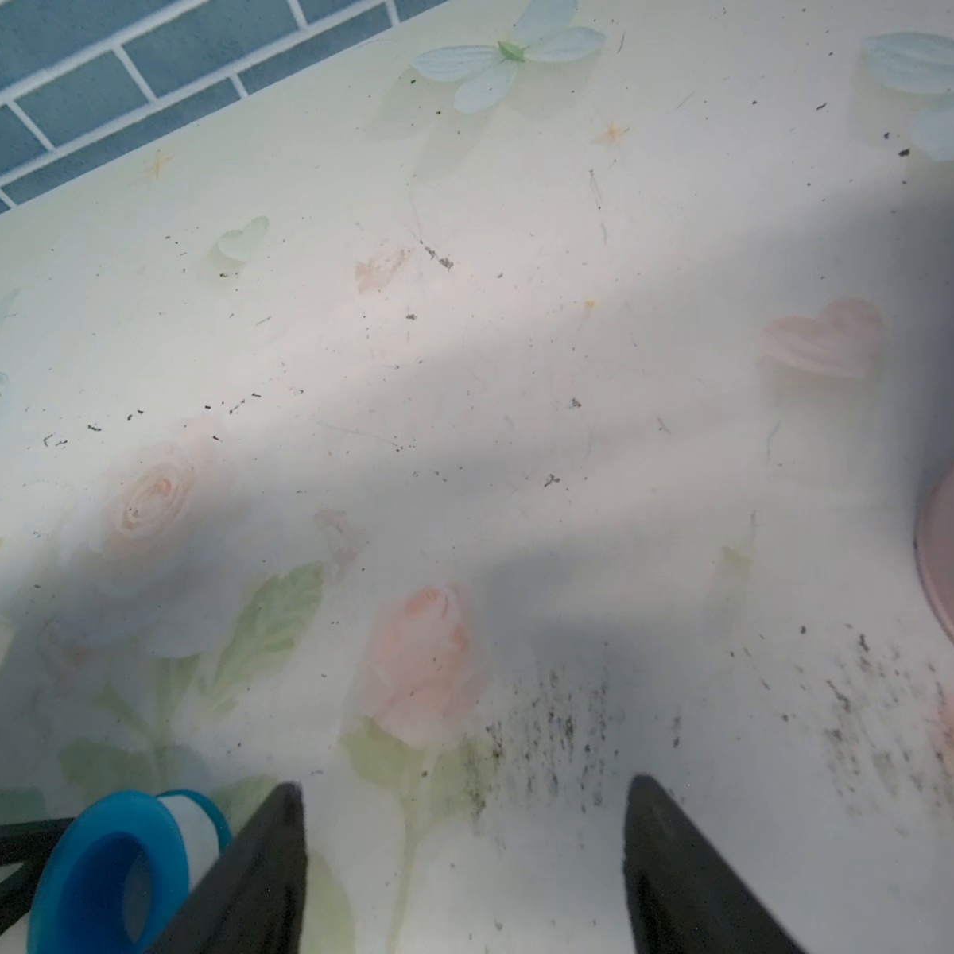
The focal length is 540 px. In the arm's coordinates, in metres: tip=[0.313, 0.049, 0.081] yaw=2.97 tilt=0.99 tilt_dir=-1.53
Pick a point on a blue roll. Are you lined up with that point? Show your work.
Blue roll: at (117, 860)
Going straight down, the gripper lands at: (527, 802)
Error right in the picture: about -0.130 m
Error up in the picture: about -0.017 m
Picture right, in the arm's axes = (cos(yaw), sin(yaw)) = (cos(2.97), sin(2.97)) = (-0.985, 0.171)
Picture up, in the arm's axes = (-sin(yaw), cos(yaw)) = (-0.171, -0.985)
Move = error right * picture right + error up * picture up = -0.130 * (-0.985, 0.171) + (-0.017) * (-0.171, -0.985) = (0.131, -0.005) m
Goal = tip + move = (0.313, 0.049) + (0.131, -0.005) = (0.444, 0.044) m
Distance to move = sqrt(0.131^2 + (-0.005)^2) = 0.131 m
Lined up (within 0.02 m)? 0.131 >= 0.02, so no
